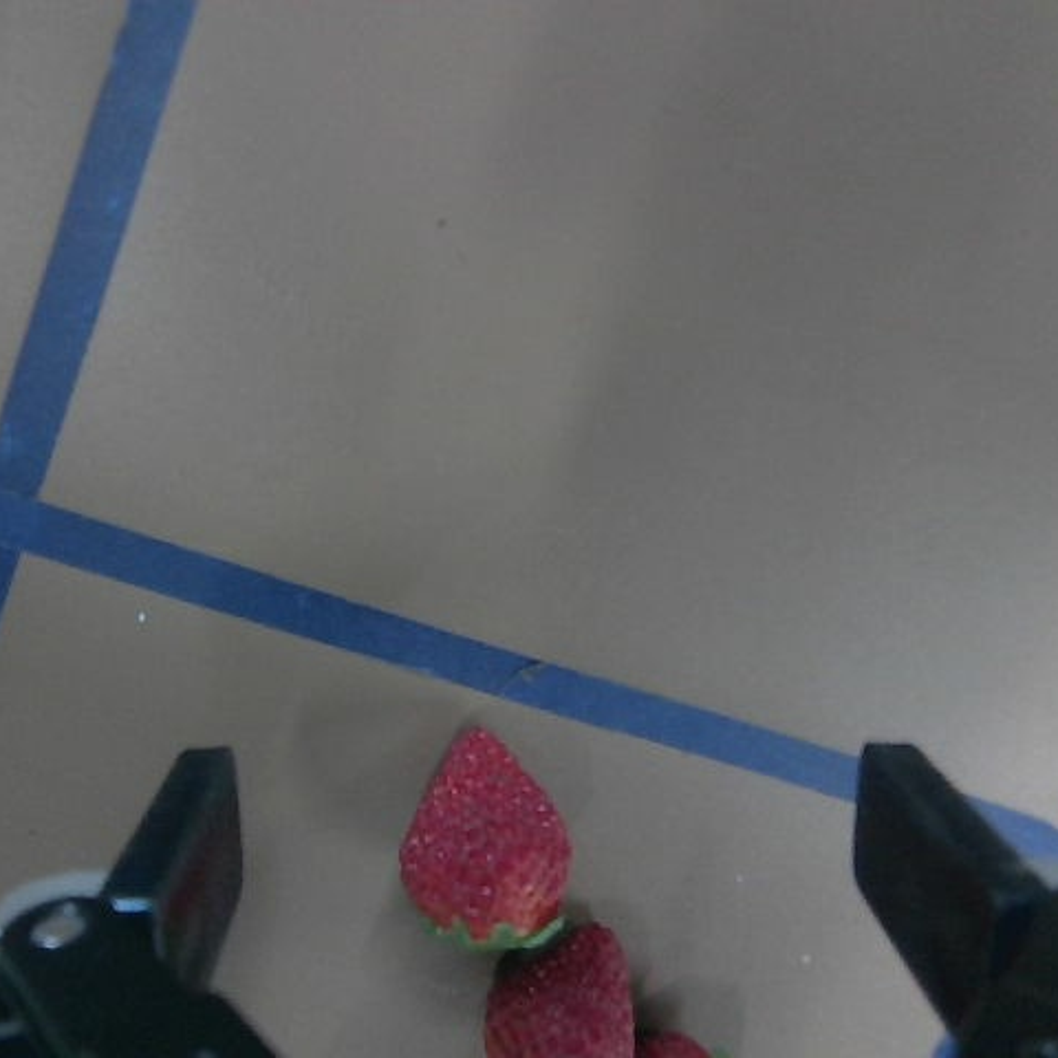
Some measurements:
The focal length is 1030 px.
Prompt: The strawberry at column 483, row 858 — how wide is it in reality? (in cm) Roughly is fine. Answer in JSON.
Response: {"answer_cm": 3}

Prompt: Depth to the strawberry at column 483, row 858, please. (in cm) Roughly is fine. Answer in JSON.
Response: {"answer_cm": 18}

